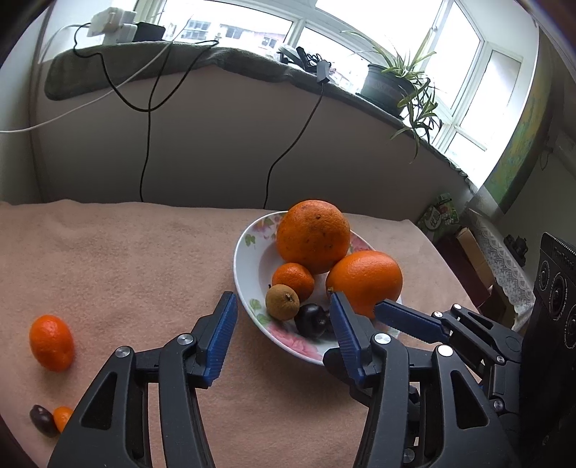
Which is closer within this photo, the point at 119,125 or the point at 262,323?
the point at 262,323

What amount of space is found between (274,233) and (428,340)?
17.5cm

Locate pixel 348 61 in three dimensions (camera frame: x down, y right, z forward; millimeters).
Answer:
(-975, 353, 884)

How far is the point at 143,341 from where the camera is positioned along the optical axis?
126 millimetres

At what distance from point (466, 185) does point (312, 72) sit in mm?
842

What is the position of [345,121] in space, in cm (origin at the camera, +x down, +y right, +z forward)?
(-23.2, 12.2, 38.1)

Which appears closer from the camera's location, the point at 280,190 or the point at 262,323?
the point at 262,323

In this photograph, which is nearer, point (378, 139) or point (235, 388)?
point (235, 388)

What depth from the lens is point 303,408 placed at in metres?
0.130

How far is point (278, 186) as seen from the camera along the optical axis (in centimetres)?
43.6

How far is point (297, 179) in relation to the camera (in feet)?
1.443

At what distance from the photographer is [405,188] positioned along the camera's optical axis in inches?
23.52

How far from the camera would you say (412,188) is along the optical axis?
609 mm

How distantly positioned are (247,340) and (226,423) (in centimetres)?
7.0

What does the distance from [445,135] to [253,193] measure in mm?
2015

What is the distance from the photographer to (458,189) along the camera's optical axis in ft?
2.379

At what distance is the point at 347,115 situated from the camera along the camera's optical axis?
1.218 ft

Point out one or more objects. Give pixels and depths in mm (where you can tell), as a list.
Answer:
- small dark plum (43,420)
- oval orange mandarin (52,342)
- small orange kumquat (63,418)
- white floral ceramic plate (248,259): 189 mm
